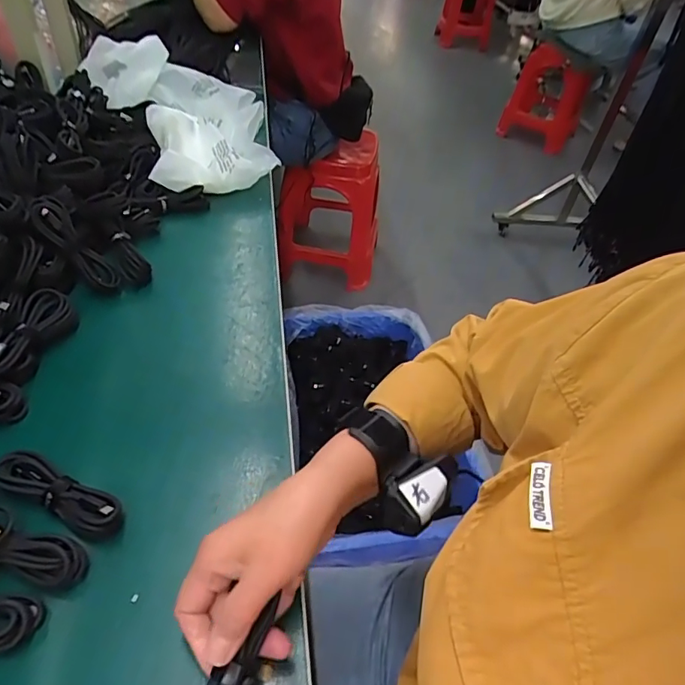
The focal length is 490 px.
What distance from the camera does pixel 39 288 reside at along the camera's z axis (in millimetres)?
502

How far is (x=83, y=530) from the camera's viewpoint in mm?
363

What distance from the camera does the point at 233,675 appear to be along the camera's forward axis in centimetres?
28.2

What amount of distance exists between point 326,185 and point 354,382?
610 millimetres

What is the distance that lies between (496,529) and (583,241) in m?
1.607

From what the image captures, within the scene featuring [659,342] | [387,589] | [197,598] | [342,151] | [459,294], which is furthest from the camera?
[459,294]

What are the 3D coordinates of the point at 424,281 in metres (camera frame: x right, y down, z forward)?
(0.312, -0.232, 1.874)

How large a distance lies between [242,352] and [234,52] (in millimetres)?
784

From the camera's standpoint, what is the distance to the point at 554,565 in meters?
0.202

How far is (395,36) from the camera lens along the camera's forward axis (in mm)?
2231

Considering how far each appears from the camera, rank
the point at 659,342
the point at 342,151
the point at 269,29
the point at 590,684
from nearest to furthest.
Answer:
the point at 590,684 < the point at 659,342 < the point at 269,29 < the point at 342,151

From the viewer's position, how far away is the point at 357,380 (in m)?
1.209

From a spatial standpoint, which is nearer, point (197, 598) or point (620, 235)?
point (197, 598)

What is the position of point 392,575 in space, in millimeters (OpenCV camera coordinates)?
(47, 221, 468)

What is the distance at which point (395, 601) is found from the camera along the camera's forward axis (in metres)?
0.445

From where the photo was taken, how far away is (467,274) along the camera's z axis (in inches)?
74.43

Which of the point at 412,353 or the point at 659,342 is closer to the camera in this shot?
the point at 659,342

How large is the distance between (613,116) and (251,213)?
1.972 metres

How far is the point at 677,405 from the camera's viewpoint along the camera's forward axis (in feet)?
0.649

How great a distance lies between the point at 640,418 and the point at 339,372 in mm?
993

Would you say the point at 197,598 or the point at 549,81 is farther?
the point at 549,81

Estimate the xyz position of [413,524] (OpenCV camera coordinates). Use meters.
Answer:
(0.046, 0.119, 0.323)

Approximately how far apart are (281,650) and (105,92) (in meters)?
0.775
